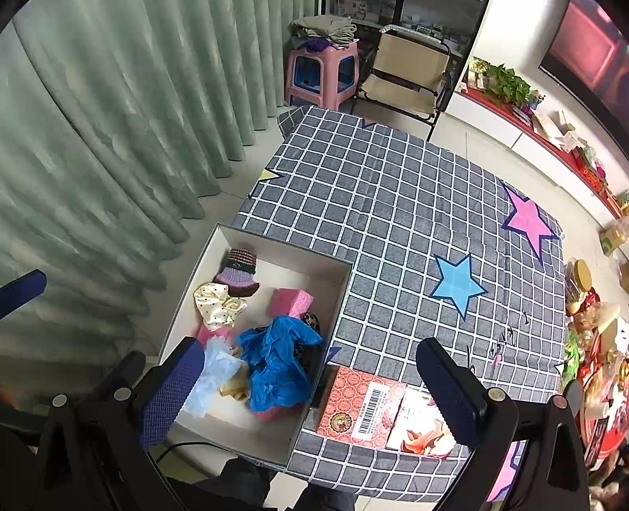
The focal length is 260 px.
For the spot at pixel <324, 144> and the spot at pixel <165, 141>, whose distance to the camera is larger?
spot at pixel <165, 141>
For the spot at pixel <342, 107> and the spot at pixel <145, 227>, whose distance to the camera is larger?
spot at pixel <342, 107>
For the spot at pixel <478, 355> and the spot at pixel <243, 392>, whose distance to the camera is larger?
spot at pixel <478, 355>
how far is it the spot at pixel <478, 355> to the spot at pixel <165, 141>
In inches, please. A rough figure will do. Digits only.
42
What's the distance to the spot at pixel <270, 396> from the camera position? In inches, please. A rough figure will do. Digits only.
11
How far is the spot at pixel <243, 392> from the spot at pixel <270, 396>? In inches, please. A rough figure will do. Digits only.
3
